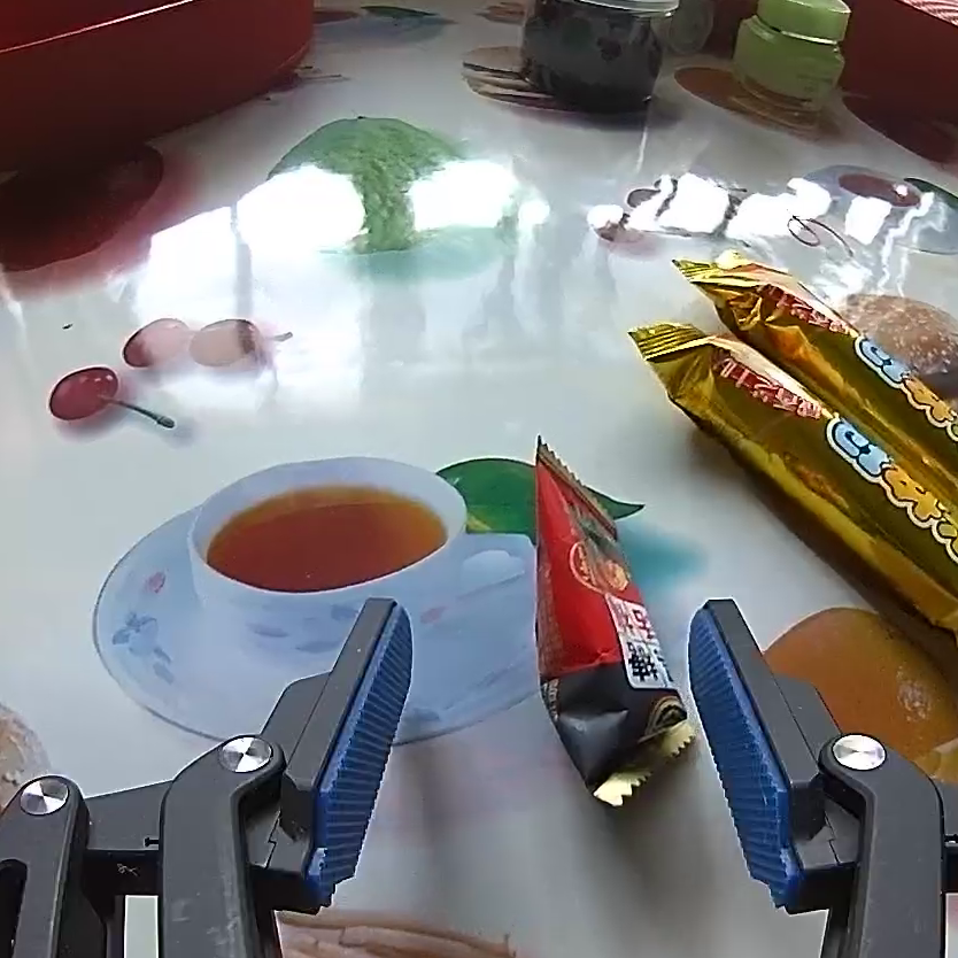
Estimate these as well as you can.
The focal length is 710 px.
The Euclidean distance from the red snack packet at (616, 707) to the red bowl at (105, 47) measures 0.27 m.
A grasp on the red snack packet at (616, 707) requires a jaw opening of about 0.02 m.
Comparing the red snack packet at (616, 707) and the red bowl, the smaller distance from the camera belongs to the red snack packet.
